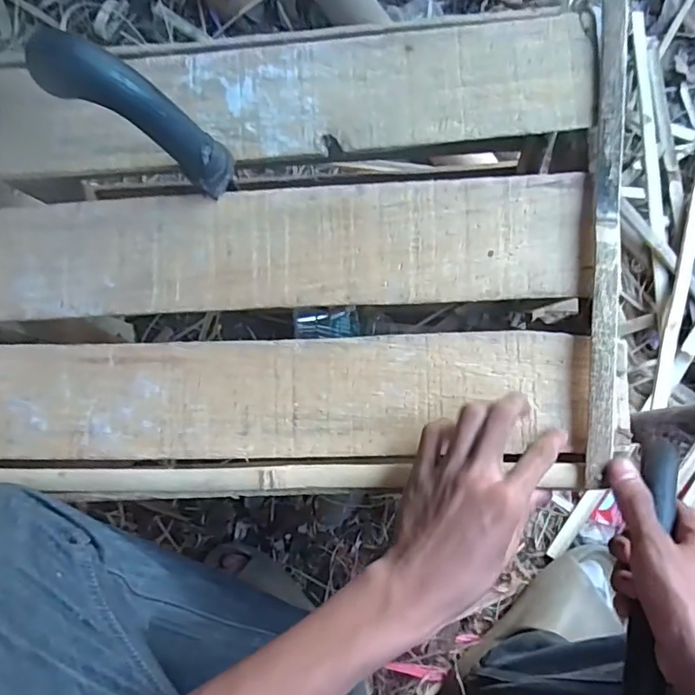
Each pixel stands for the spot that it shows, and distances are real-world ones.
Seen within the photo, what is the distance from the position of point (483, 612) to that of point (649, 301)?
0.48 meters

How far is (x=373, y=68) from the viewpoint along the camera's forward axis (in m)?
0.45

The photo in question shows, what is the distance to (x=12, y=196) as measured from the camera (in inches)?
23.59

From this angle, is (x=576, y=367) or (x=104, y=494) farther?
(x=104, y=494)

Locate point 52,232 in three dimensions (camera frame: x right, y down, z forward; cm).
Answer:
(-23.4, -8.9, 47.4)

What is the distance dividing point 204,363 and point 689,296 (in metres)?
0.63

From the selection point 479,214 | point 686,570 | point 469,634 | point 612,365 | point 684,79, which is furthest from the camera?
point 684,79

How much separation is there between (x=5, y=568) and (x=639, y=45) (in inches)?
38.79

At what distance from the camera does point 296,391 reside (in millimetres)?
428

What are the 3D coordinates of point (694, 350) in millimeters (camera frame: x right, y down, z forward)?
(458, 4, 692)

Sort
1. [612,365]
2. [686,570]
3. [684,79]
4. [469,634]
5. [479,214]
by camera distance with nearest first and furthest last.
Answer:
[686,570]
[612,365]
[479,214]
[469,634]
[684,79]

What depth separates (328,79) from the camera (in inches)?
18.03

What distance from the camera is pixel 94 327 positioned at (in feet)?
2.48

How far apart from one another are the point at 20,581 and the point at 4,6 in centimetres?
101.1

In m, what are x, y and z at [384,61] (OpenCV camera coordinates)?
(0.031, -0.220, 0.451)

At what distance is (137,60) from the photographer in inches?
18.79

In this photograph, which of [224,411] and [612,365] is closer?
[612,365]

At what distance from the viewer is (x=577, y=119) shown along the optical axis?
0.42 metres

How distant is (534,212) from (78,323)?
575 millimetres

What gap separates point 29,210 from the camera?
481 mm

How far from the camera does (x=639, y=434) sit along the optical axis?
399mm

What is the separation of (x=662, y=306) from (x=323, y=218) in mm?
530

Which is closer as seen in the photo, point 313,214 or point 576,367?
point 576,367
